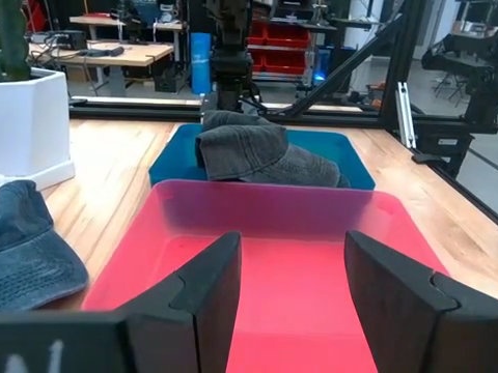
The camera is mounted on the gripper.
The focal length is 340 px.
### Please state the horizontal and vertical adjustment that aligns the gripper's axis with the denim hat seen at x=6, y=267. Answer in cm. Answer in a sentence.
In the gripper's frame, pointing the fingers straight at the denim hat seen at x=6, y=267 calls for a shift of 22.0 centimetres to the left and 9.7 centimetres down.

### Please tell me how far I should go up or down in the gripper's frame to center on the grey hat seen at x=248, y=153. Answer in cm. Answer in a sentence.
In the gripper's frame, the vertical correction needed to align with the grey hat seen at x=248, y=153 is 3.0 centimetres down.

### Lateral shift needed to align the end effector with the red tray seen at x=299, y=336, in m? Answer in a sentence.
The off-center distance of the red tray seen at x=299, y=336 from the gripper centerline is 0.018 metres to the right.

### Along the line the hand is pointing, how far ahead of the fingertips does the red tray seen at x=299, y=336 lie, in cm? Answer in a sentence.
In the pointing direction, the distance still to close between the jaws and the red tray seen at x=299, y=336 is 11.9 centimetres.

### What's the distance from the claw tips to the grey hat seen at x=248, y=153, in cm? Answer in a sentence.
Distance from the claw tips to the grey hat seen at x=248, y=153 is estimated at 25.3 centimetres.

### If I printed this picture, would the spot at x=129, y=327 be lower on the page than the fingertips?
Yes.

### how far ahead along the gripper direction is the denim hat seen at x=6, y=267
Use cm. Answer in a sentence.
To be level with the denim hat seen at x=6, y=267, the gripper must still advance 13.4 centimetres.

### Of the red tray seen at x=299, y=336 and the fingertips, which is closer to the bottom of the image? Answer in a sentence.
The red tray seen at x=299, y=336 is closer to the bottom edge than the fingertips.

